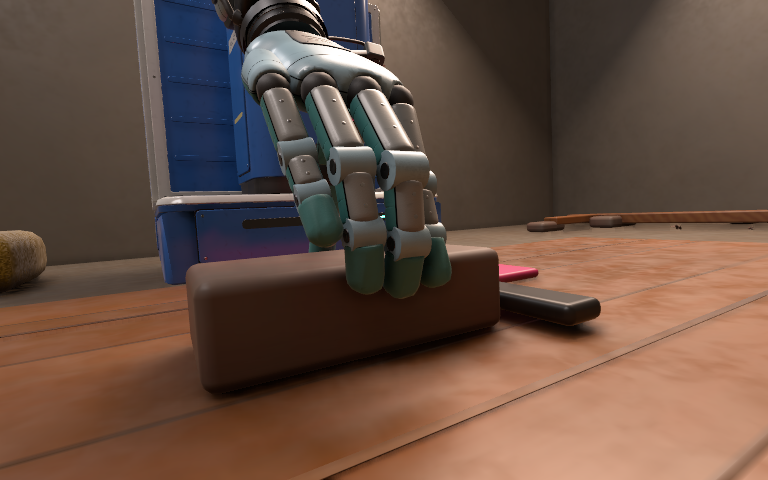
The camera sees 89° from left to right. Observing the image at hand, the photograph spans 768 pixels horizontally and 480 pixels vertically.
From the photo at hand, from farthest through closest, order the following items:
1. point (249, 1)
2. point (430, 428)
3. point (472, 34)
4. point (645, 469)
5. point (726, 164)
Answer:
point (472, 34)
point (726, 164)
point (249, 1)
point (430, 428)
point (645, 469)

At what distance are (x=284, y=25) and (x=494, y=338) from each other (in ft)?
0.839

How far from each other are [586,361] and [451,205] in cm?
230.9

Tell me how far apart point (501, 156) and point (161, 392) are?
8.954ft

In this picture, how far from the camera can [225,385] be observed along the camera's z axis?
7.17 inches

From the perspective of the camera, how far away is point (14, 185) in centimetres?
142.3

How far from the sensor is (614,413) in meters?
0.153

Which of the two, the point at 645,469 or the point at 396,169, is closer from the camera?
the point at 645,469

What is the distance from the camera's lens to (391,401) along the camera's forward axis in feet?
0.563

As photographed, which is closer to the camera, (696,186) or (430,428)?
(430,428)

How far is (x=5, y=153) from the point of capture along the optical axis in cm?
140.8

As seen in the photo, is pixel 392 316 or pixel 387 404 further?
pixel 392 316

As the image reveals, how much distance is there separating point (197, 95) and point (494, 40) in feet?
7.718

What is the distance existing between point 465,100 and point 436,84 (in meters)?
0.242

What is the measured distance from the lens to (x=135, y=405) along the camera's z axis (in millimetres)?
180

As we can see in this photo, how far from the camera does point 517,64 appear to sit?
273.0 cm

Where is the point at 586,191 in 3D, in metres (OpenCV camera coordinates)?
(1.421, -0.340, 2.745)

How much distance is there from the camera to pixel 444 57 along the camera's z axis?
2402 millimetres

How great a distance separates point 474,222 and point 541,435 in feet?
8.204

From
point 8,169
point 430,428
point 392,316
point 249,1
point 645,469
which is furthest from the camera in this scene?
point 8,169

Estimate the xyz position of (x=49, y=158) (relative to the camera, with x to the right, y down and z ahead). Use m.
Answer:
(-1.258, -0.306, 1.470)

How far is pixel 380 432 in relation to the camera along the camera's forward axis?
14.8 centimetres

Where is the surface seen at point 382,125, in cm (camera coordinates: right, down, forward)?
(-0.1, -5.6, 19.1)
